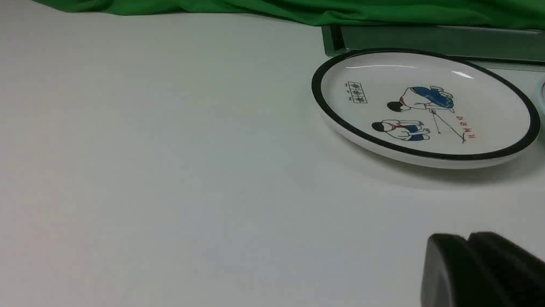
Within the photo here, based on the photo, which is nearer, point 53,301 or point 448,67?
point 53,301

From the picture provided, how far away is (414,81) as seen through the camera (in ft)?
1.569

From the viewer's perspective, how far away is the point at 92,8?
601mm

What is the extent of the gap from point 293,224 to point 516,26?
46.5 centimetres

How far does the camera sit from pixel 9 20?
57.5cm

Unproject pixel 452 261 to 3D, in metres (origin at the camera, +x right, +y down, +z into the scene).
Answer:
(0.037, 0.022, 0.100)

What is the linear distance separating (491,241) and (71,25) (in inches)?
22.20

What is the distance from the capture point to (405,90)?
0.465 meters

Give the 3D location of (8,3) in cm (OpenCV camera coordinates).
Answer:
(-33.1, -18.8, 61.6)

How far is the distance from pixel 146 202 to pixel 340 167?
145mm

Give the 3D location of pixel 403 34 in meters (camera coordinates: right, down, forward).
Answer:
(0.159, -0.144, 0.588)

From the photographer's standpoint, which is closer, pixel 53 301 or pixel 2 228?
pixel 53 301

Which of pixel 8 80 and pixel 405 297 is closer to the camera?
pixel 405 297

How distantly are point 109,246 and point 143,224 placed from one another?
25mm

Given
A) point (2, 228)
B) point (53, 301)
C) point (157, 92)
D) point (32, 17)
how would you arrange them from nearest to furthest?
1. point (53, 301)
2. point (2, 228)
3. point (157, 92)
4. point (32, 17)

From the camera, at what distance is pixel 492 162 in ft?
1.185

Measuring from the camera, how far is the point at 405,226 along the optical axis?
325 mm

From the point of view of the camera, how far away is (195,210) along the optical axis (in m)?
0.329

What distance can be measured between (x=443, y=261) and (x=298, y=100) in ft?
1.177

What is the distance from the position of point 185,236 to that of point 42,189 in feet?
0.364

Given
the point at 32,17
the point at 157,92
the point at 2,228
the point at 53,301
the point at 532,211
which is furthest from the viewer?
the point at 32,17

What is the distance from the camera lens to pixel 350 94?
452mm

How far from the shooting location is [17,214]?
31.9 cm
